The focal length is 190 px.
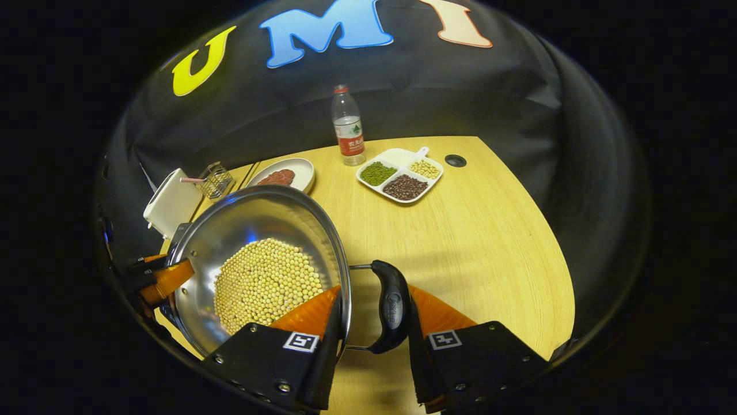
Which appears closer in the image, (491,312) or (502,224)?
(491,312)

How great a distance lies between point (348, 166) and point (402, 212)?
213mm

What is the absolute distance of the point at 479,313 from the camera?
7.09 inches

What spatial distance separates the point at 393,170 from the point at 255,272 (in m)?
0.340

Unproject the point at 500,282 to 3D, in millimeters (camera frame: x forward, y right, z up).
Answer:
(202, 193, -118)

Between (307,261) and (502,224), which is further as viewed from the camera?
(502,224)

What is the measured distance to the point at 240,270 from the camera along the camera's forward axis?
7.73 inches

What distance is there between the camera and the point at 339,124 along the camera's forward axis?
359mm

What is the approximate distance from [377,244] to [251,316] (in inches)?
8.67

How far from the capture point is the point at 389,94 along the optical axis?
0.400 metres

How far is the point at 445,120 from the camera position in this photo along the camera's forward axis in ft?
1.480

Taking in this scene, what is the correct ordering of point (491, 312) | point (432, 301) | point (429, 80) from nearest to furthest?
point (432, 301) < point (491, 312) < point (429, 80)

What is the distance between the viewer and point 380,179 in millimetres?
378

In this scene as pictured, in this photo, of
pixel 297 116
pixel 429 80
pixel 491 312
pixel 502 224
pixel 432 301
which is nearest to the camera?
pixel 432 301

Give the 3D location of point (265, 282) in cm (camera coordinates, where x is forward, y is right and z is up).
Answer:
(18.3, -12.5, -9.6)

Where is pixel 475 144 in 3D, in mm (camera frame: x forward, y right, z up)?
(449, 317, 225)

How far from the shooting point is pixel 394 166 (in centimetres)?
39.7

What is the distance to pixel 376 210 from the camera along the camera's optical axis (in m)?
0.338

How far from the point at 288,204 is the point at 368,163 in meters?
0.267

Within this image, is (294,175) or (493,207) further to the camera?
(294,175)

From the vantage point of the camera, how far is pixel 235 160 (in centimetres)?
52.9

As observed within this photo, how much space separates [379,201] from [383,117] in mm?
301

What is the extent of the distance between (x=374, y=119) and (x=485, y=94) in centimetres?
35.1
